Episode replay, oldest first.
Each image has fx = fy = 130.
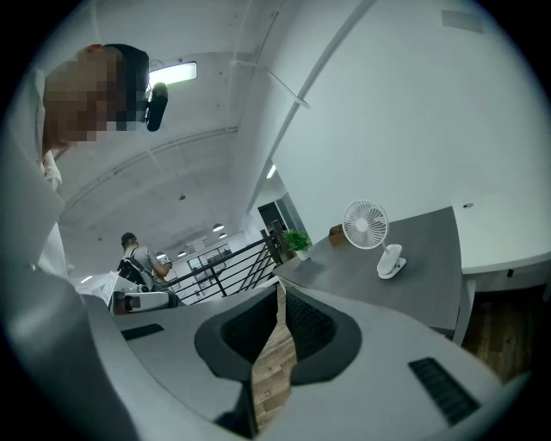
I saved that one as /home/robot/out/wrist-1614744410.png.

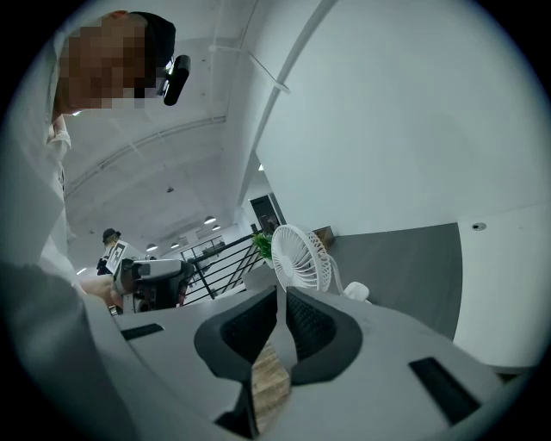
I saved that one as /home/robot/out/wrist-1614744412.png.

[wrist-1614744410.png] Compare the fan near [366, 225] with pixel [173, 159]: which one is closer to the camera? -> the fan near [366, 225]
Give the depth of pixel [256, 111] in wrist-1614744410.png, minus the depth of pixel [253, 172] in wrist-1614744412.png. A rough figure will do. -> -0.9m
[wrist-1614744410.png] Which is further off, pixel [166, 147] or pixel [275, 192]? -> pixel [275, 192]
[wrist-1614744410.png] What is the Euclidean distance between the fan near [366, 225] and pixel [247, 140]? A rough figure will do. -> about 2.6m
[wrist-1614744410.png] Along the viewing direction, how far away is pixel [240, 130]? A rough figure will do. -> about 2.3m
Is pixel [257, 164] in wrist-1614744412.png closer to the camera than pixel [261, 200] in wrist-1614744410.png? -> yes
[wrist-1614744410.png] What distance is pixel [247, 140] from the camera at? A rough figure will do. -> about 2.2m
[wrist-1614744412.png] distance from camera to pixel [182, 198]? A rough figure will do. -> about 4.4m
